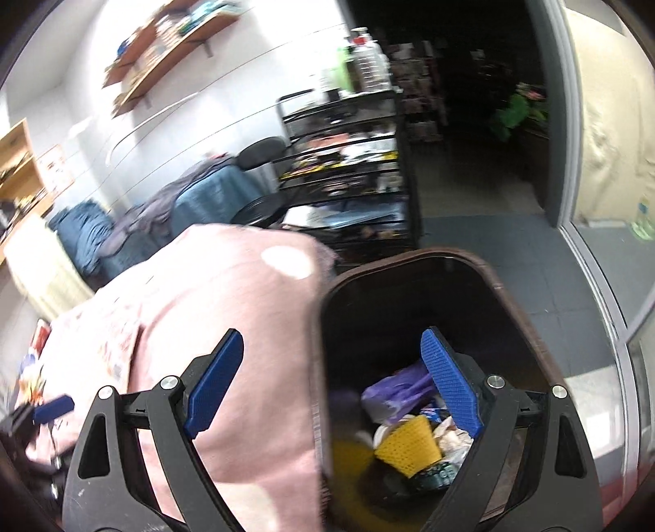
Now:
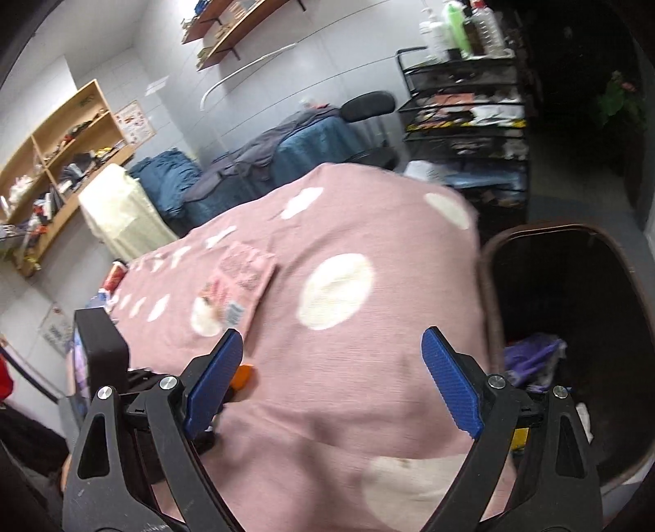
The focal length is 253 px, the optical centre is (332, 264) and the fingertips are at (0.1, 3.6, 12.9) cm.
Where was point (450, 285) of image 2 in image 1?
[260, 340]
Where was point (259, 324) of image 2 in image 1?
[134, 378]
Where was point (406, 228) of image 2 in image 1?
[231, 289]
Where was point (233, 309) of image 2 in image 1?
[116, 367]
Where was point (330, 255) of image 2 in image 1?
[173, 317]
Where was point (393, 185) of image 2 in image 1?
[236, 245]
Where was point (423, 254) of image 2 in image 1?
[239, 312]
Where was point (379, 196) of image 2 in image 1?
[218, 259]
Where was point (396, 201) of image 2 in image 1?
[230, 262]
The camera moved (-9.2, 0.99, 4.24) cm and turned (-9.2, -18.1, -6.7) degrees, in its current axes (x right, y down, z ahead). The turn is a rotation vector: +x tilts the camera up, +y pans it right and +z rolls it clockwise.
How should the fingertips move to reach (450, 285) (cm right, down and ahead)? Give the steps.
In image 1: (260, 340)
Lens distortion: too large to triangulate
Estimated depth ≈ 18.3 cm
Right of the camera ≈ 9.3 cm
Down from the camera ≈ 1.7 cm
Offset = (right, down, depth) − fingertips = (9.3, 1.7, 18.3) − (0.1, 3.6, 12.9) = (9.2, -1.9, 5.4) cm
Between the fingers? no
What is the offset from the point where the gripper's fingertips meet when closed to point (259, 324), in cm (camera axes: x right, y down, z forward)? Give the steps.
In image 1: (134, 378)
Lens distortion: too large to triangulate
Estimated depth ≈ 25.4 cm
Right of the camera ≈ -7.7 cm
Down from the camera ≈ 6.3 cm
Offset = (right, down, depth) − fingertips = (-7.7, 6.3, 25.4) − (0.1, 3.6, 12.9) = (-7.8, 2.7, 12.5) cm
Between the fingers? no
